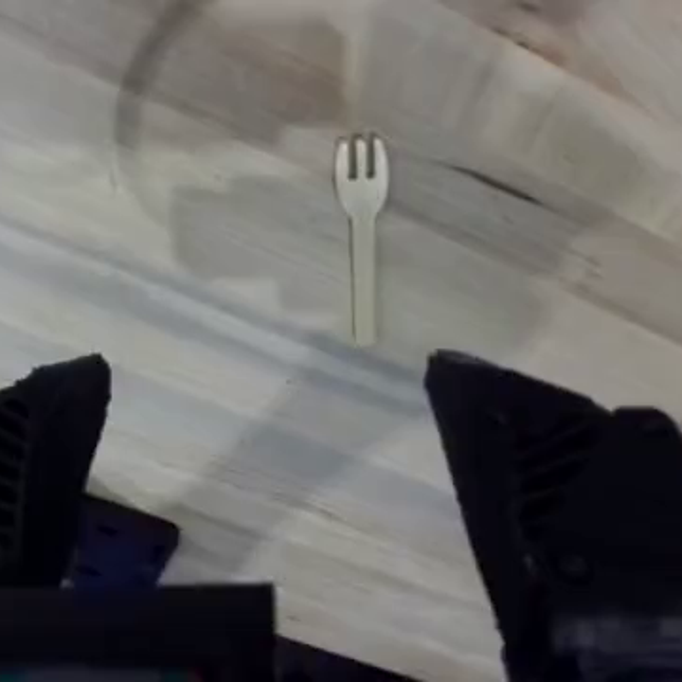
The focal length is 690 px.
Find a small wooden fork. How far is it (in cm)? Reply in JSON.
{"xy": [360, 228], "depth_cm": 34.9}
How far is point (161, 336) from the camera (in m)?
0.383
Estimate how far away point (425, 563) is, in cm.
46.6
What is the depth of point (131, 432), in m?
0.416
